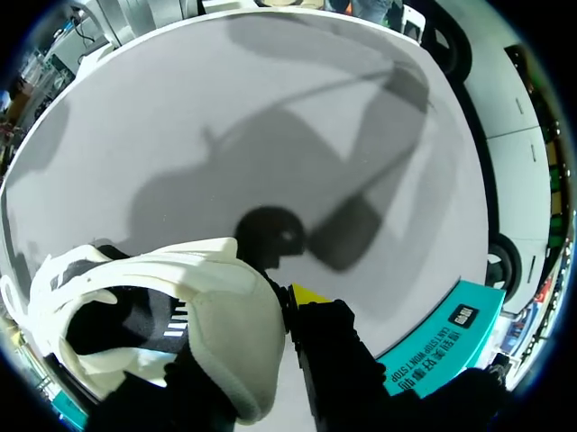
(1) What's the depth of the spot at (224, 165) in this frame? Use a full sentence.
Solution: From the viewpoint of this photo, the spot at (224, 165) is 0.175 m away.
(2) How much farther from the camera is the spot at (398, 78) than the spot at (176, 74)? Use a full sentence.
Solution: The depth gap between the spot at (176, 74) and the farther spot at (398, 78) is 0.073 m.
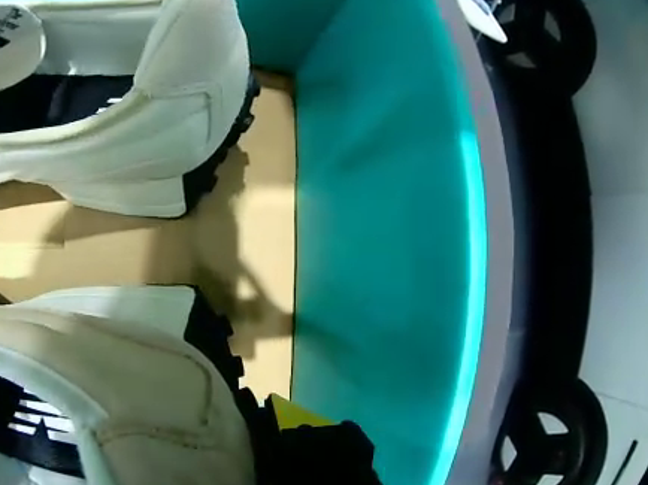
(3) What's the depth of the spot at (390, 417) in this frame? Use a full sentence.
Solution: From the viewpoint of this photo, the spot at (390, 417) is 0.106 m away.
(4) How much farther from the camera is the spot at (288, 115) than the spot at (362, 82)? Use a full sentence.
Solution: The depth gap between the spot at (362, 82) and the farther spot at (288, 115) is 0.072 m.
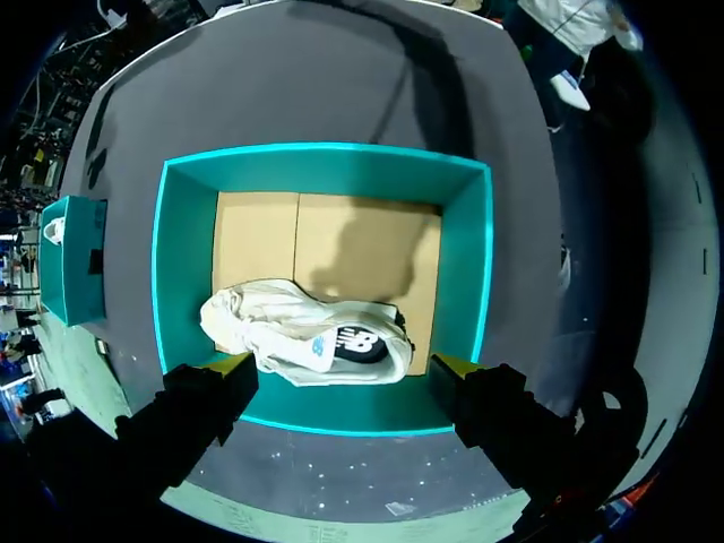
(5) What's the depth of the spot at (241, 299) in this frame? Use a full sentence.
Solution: From the viewpoint of this photo, the spot at (241, 299) is 0.286 m away.
